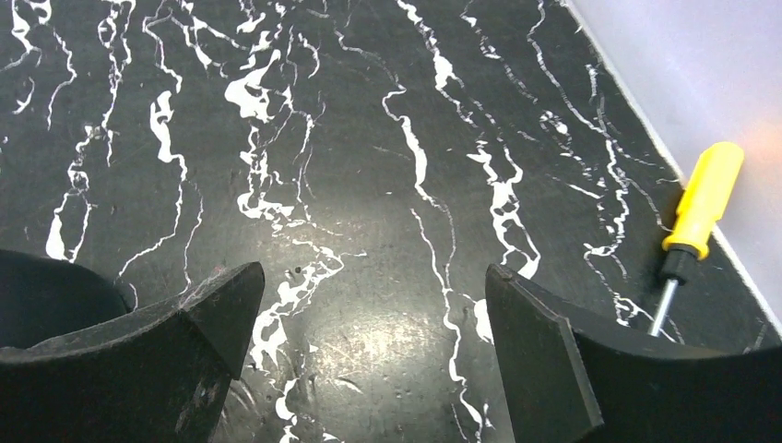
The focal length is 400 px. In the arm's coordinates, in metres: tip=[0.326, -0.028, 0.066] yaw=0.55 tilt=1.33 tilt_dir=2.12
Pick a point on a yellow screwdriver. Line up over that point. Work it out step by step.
Yellow screwdriver: at (709, 186)
Where the gripper would land: (373, 309)
Offset right in the picture: about 0.184 m
Offset up in the picture: about 0.063 m
Picture right, in the arm's axes = (cos(yaw), sin(yaw)) = (cos(0.55), sin(0.55)) = (0.853, 0.523)
Picture up, in the arm's axes = (-sin(yaw), cos(yaw)) = (-0.523, 0.853)
Move = offset right * picture right + offset up * picture up = 0.184 * (0.853, 0.523) + 0.063 * (-0.523, 0.853) = (0.124, 0.150) m
Goal = tip + move = (0.326, -0.028) + (0.124, 0.150) = (0.450, 0.122) m
Length of the move = sqrt(0.124^2 + 0.150^2) = 0.195 m
Lined up to begin with (within 0.02 m)? 0.195 >= 0.02, so no
